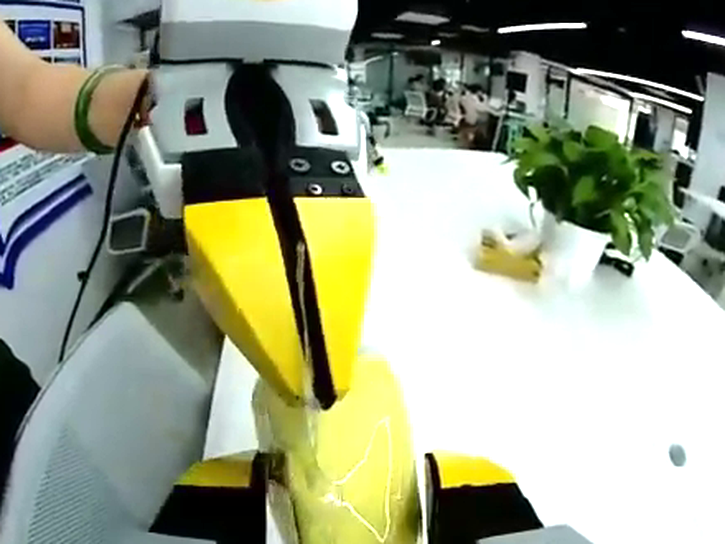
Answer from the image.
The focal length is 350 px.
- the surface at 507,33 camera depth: 4.44 m
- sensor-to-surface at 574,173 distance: 0.52 m
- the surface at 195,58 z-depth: 0.11 m
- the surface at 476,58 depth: 4.93 m
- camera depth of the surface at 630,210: 0.50 m
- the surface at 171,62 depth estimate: 0.10 m
